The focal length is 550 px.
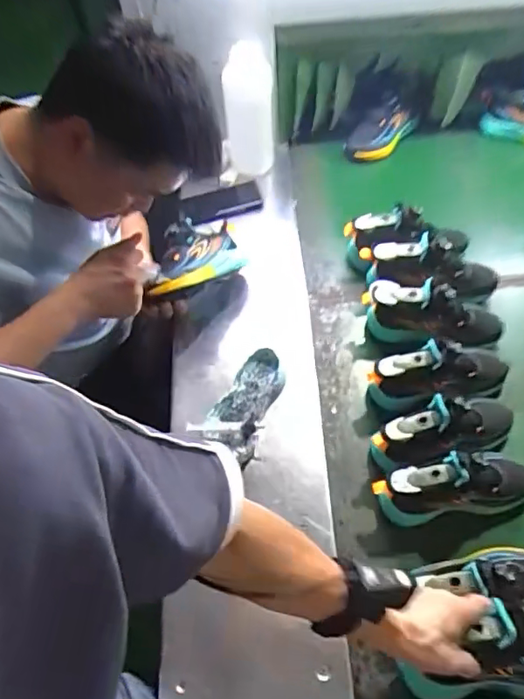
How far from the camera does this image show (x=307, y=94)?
1215 millimetres

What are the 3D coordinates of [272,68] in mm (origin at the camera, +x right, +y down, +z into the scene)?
(21, -597, 1160)

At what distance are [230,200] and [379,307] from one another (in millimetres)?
415

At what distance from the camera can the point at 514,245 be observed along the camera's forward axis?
1.059 meters

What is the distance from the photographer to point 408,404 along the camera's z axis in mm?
875

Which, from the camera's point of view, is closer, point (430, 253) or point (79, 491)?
point (79, 491)

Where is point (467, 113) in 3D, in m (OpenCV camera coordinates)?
(0.453, -0.521, 1.203)

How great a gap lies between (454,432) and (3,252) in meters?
0.666

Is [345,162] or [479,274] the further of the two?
[345,162]

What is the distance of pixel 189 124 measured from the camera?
0.743m

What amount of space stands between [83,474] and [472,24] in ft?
3.442

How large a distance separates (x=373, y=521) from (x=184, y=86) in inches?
25.79

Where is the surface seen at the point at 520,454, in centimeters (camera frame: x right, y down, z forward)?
(41.3, 16.8, 87.0)

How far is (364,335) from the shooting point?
0.949m

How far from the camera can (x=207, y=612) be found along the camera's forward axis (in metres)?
0.715

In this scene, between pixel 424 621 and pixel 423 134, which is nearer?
pixel 424 621

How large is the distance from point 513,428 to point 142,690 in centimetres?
65.1

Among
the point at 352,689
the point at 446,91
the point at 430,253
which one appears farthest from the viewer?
the point at 446,91

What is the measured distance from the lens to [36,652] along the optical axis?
0.760ft

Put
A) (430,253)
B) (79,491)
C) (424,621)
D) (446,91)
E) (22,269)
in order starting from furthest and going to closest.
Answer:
(446,91) > (430,253) > (22,269) > (424,621) > (79,491)

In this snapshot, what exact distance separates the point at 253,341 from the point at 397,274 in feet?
1.225

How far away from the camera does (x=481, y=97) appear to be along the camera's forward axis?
45.33 inches

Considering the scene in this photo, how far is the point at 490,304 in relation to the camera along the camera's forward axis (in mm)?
952
